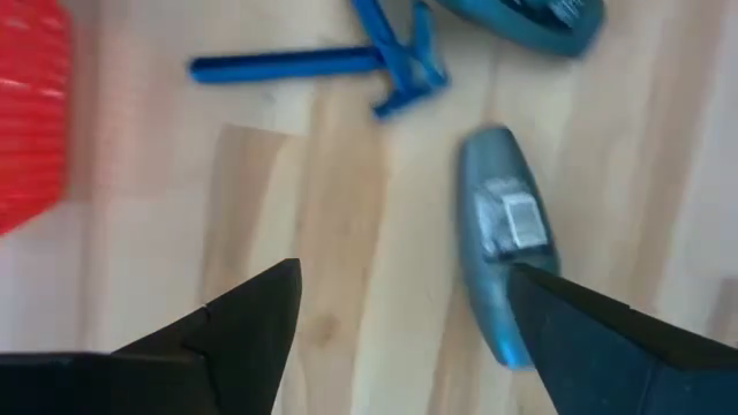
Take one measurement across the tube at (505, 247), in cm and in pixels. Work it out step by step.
Physical size ~ 4.5 cm
Opposite edges: (458, 260), (550, 236)
Size in pixels = sqrt((550 - 458)**2 + (260 - 236)**2) = 95 px
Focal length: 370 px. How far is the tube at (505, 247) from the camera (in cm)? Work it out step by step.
Distance from the camera = focal length * physical size / size in pixels = 370 * 4.5 / 95 = 17.5 cm
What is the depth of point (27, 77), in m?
0.140
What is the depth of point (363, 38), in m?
0.181
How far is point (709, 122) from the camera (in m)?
0.207
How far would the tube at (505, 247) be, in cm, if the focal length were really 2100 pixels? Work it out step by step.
Distance from the camera = focal length * physical size / size in pixels = 2100 * 4.5 / 95 = 99.5 cm
